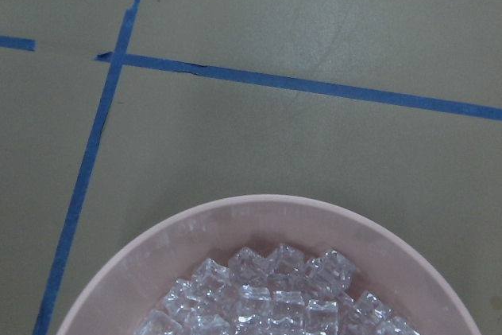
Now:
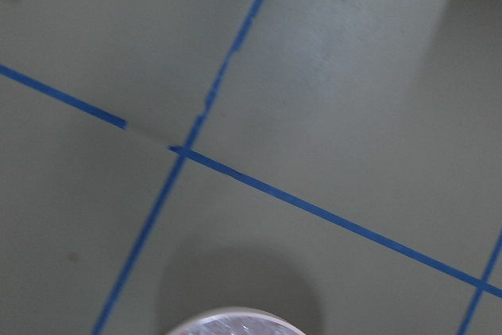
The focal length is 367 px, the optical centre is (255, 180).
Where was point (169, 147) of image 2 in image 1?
[98, 57]
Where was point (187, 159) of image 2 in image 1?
[124, 67]
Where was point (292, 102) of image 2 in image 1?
out of view
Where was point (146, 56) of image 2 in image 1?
out of view
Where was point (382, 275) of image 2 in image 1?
[456, 155]
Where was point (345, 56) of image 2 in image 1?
out of view
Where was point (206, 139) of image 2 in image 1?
[146, 35]
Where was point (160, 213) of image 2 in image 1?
[101, 145]
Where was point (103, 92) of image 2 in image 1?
[1, 15]
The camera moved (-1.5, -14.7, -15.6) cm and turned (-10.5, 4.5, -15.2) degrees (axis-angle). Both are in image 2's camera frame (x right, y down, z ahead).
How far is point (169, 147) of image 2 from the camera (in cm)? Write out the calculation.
In image 1: (98, 57)
Lens distortion: small
With the camera's turn undone = (98, 57) rotated by (10.5, -4.5, 15.2) degrees = (99, -77)
Parallax in y = -77 - 147 = -224 px
Pixels from centre = -77 - 180 = -257 px
Depth = (focal length * move down - pixels from centre * move ahead) / parallax = (367 * (-14.7) - (-257) * (-15.6)) / (-224) = (-5394.9 - 4009.2) / (-224) = -9404.1 / (-224) = 42.0 cm
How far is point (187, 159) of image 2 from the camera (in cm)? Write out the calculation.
In image 1: (124, 67)
Lens distortion: small
With the camera's turn undone = (124, 67) rotated by (10.5, -4.5, 15.2) degrees = (126, -56)
Parallax in y = -56 - 159 = -215 px
Pixels from centre = -56 - 180 = -236 px
Depth = (focal length * move down - pixels from centre * move ahead) / parallax = (367 * (-14.7) - (-236) * (-15.6)) / (-215) = (-5394.9 - 3681.6) / (-215) = -9076.5 / (-215) = 42.2 cm
